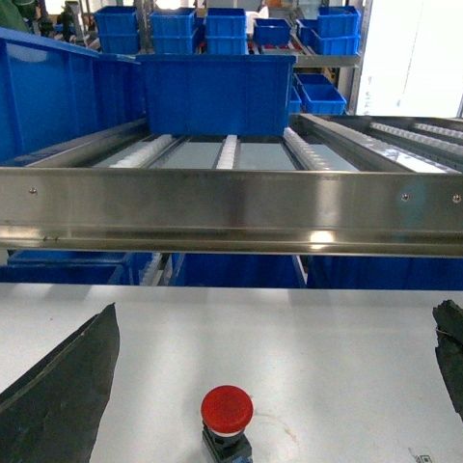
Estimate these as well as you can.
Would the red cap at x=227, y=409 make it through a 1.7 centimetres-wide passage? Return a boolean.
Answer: false
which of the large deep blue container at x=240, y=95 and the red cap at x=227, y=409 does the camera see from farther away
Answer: It would be the large deep blue container.
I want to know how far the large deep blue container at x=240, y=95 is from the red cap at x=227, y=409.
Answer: It's about 72.4 centimetres.
